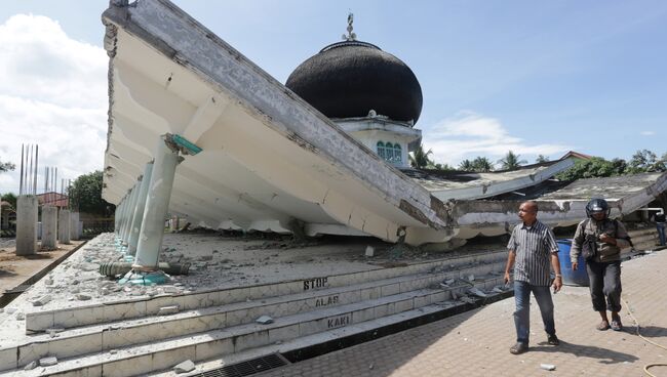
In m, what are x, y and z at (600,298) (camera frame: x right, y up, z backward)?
(3.22, -1.33, -4.70)

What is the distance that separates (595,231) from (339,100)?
41.1ft

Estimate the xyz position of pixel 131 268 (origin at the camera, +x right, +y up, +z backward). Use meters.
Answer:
(-2.66, -1.06, -5.15)

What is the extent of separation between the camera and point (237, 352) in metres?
3.90

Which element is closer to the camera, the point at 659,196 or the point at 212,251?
the point at 212,251

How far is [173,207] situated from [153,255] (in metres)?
11.9

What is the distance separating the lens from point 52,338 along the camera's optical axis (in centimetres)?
340

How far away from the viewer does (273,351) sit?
393 cm

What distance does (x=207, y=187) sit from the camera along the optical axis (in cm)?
972

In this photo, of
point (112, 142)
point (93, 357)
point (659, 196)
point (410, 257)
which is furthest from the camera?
point (659, 196)

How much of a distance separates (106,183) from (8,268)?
427 centimetres

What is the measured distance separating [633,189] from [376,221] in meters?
10.9

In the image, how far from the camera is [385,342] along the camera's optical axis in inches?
175

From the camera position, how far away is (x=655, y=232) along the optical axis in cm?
1463

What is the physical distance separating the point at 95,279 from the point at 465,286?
5.52 metres

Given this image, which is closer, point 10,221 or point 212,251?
point 212,251

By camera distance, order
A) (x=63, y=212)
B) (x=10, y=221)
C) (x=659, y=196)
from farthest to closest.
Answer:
(x=10, y=221)
(x=63, y=212)
(x=659, y=196)

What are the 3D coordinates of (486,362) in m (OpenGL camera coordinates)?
(1.50, -1.70, -3.82)

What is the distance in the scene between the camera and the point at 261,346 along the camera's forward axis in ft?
13.3

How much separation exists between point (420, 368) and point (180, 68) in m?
4.05

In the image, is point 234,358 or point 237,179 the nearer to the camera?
point 234,358

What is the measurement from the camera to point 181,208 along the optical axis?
15773 mm

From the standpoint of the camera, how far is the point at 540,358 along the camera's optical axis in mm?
3852
